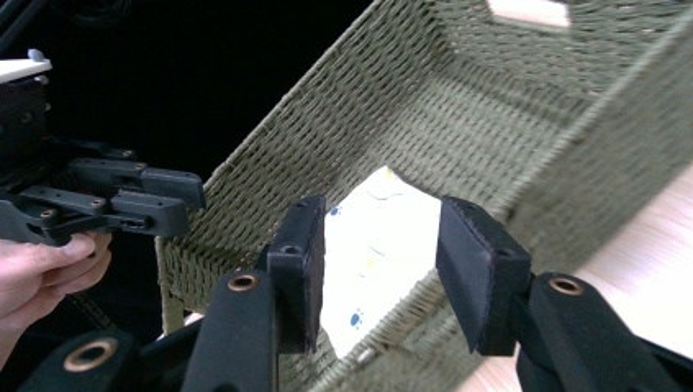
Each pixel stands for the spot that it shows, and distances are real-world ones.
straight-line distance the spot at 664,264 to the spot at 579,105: 142 millimeters
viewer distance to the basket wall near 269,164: 384 millimeters
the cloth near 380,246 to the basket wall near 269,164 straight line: 153 millimeters
